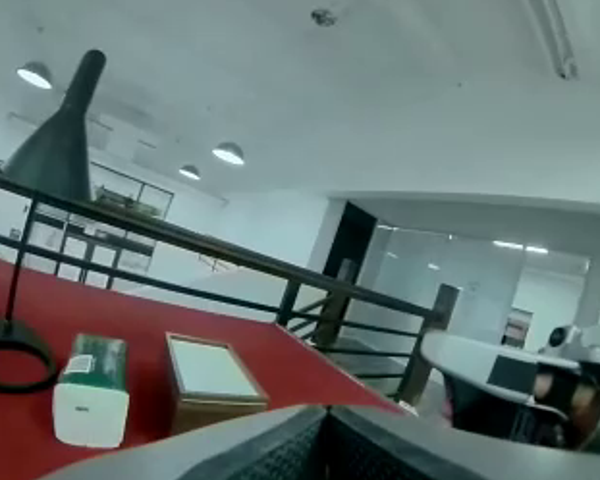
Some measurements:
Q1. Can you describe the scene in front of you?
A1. I'm looking at a tilted view of a bright indoor space with a white ceiling and round hanging lamps. In front of me is a red surface with a green and white package and a brown box with a pale top on it. Behind it there is a dark railing, and glass panels are visible further back on the right.

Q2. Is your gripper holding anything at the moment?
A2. No, there is nothing to be seen in my gripper.

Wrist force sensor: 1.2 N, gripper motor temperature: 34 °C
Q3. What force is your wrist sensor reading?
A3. My wrist force sensor is reading 1.2 N.

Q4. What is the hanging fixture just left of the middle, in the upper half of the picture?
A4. A dome-shaped ceiling lamp

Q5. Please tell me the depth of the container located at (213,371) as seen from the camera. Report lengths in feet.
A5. 1.4 feet

